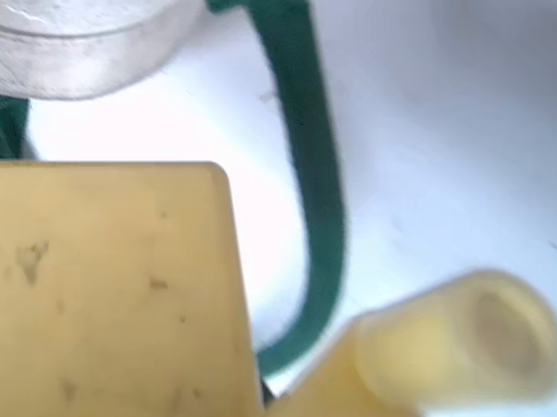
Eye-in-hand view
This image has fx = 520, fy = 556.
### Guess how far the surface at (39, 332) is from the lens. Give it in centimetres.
6.6 centimetres

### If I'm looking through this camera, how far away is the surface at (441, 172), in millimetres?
242 millimetres

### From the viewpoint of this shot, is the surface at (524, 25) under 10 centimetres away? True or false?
False

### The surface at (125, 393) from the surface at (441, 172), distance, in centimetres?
19.6 centimetres

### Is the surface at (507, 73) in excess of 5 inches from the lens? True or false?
True

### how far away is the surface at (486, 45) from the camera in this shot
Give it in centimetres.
23.7 centimetres

